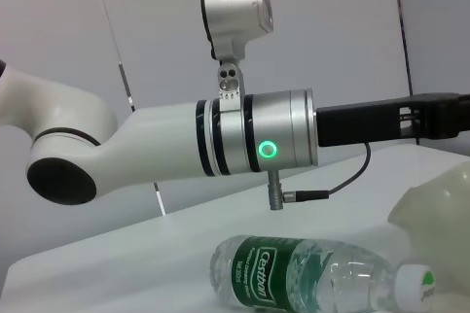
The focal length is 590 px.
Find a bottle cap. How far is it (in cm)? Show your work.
Position in the image: (414, 285)
Opposite edges: (414, 264), (414, 312)
Size in the image = 312 - 264 = 48 px
Physical size ≈ 3.2 cm
Depth = focal length · physical size / size in the image = 590 · 3.2 / 48 = 39.3 cm
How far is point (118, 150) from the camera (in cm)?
42.7
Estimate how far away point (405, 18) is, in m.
0.849
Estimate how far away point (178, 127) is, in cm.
41.7
